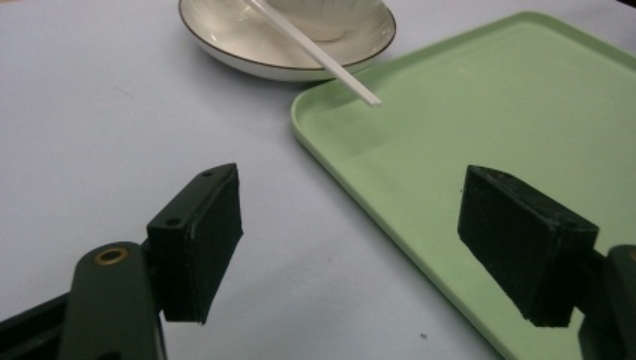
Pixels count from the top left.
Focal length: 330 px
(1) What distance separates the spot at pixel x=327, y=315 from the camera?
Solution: 6 in.
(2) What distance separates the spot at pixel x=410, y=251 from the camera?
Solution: 7 in.
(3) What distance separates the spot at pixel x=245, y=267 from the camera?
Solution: 7 in.
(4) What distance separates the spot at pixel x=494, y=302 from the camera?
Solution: 7 in.
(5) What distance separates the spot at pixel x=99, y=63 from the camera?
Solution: 10 in.
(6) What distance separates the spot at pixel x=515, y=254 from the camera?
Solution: 3 in.
